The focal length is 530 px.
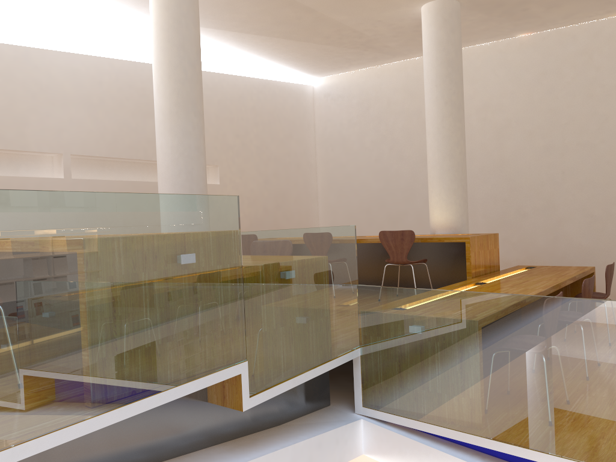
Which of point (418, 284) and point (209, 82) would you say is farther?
point (209, 82)

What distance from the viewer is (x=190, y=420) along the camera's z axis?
8.18ft

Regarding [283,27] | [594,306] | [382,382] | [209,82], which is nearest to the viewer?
[594,306]

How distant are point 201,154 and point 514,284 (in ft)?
9.36

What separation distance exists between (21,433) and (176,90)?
346cm

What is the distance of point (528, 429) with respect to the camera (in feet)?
8.72

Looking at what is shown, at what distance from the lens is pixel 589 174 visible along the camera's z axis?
6520 mm

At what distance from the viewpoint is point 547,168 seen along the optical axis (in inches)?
268

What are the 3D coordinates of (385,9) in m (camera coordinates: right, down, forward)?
(0.88, -2.52, 6.07)

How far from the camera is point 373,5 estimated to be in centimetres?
597

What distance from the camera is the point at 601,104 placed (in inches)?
253

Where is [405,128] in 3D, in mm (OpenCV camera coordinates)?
(1466, -1548, 8050)

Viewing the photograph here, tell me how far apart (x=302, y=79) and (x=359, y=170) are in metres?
1.90

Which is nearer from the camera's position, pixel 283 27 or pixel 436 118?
pixel 436 118

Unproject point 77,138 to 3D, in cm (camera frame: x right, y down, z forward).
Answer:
(-250, -101, 578)

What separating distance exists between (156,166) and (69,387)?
5.38 meters

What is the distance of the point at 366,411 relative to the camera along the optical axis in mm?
3345

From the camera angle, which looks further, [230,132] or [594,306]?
[230,132]

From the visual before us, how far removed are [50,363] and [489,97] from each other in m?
6.82

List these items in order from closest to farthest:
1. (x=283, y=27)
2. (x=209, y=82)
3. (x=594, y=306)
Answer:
(x=594, y=306) → (x=283, y=27) → (x=209, y=82)

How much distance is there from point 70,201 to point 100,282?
30cm

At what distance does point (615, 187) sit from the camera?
20.9 feet

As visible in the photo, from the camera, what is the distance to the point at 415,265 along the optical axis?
6033 millimetres
